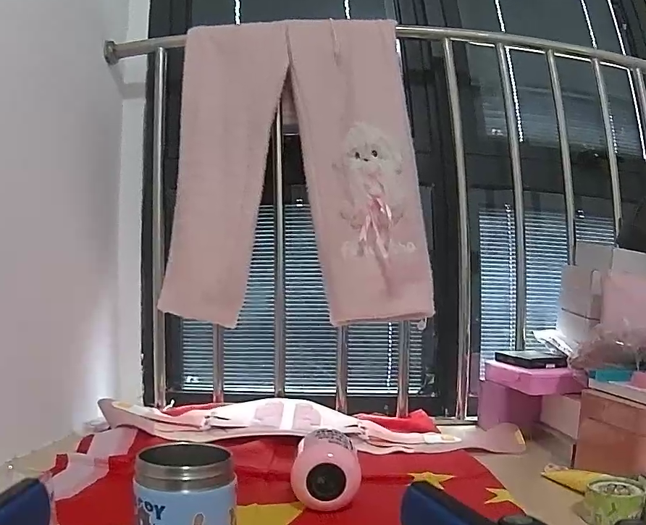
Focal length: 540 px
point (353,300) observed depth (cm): 103.1
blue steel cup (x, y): (186,521)
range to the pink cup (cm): 56.8
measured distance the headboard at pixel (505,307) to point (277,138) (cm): not in this picture
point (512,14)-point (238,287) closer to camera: point (238,287)
